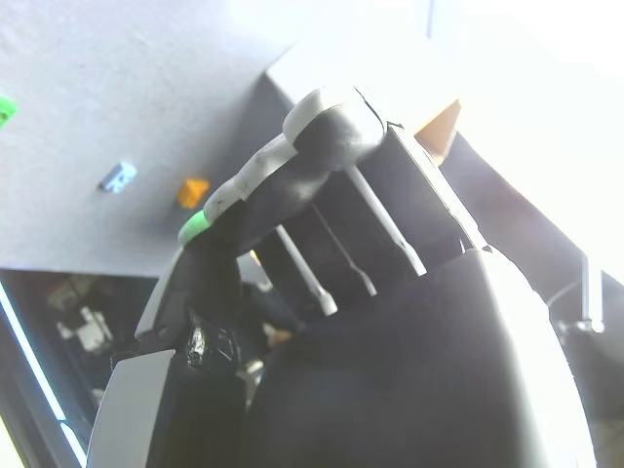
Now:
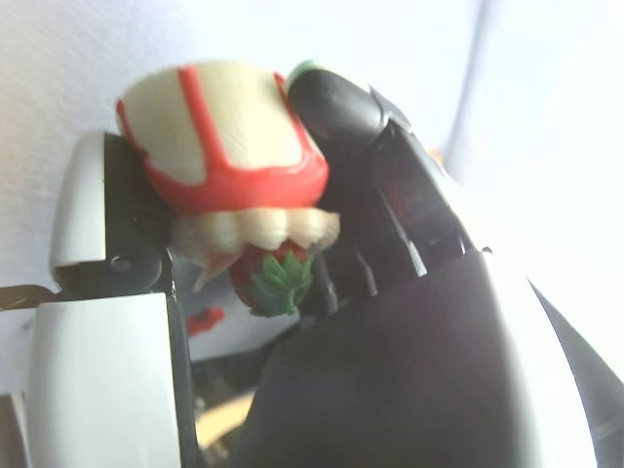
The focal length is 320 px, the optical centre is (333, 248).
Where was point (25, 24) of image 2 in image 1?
out of view
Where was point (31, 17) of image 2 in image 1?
out of view
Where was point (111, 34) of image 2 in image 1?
out of view
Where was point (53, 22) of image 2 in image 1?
out of view
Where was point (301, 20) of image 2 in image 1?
out of view
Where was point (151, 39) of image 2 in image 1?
out of view
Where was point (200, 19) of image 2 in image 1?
out of view
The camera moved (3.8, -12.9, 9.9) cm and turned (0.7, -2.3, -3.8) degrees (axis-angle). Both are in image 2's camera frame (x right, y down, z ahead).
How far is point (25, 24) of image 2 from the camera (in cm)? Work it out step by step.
Same point in image 1: out of view, so can't triangulate
Depth ≈ 11.9 cm
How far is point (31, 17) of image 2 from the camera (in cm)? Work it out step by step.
Same point in image 1: out of view, so can't triangulate
Depth ≈ 11.8 cm
